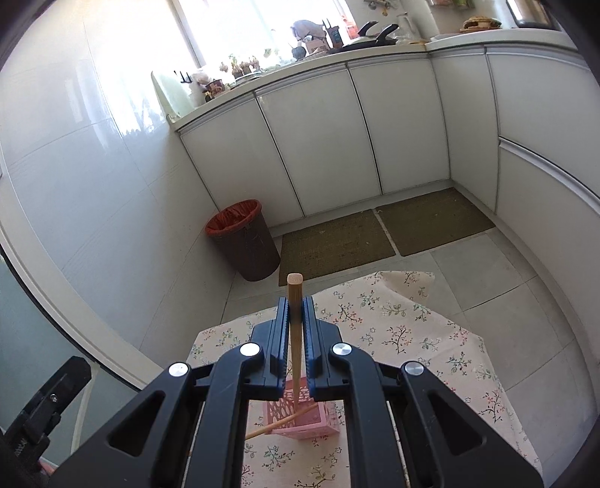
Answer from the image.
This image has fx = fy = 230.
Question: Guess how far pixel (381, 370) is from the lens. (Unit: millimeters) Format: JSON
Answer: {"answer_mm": 72}

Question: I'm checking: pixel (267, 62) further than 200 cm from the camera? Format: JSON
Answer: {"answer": false}

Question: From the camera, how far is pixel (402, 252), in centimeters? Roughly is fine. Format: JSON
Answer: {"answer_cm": 86}

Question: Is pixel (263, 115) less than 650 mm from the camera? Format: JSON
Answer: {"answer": false}

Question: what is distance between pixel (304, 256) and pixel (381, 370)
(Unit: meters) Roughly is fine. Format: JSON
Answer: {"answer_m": 0.99}

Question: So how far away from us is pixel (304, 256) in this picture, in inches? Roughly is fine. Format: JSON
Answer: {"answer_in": 42}

